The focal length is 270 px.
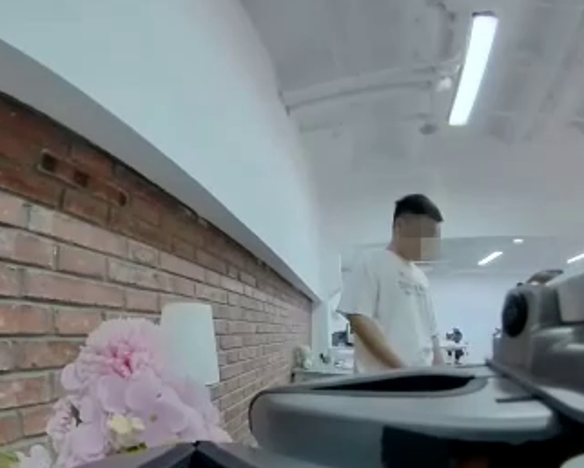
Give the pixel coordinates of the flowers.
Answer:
[126,392]

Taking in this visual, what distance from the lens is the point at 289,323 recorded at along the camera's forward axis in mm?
2063

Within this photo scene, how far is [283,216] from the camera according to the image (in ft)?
5.109

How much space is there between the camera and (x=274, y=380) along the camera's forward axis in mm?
1573

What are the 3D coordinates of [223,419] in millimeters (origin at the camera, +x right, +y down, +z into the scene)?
(-220, 694, 851)

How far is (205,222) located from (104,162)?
18.04 inches

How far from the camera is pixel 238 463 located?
0.069 meters

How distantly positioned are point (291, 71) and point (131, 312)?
2521 mm

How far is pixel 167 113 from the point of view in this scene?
560 mm

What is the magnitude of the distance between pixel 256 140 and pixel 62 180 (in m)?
0.945

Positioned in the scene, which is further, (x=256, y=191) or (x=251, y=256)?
(x=251, y=256)

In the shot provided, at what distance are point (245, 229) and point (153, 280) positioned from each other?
0.420 metres

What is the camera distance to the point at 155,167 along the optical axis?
566 millimetres

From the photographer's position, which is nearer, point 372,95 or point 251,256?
point 251,256

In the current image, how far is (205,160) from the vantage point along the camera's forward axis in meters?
0.708

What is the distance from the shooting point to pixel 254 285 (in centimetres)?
137.1

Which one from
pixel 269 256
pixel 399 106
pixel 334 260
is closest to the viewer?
pixel 269 256

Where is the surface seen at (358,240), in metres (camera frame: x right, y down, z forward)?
(0.867, 0.069, 3.814)
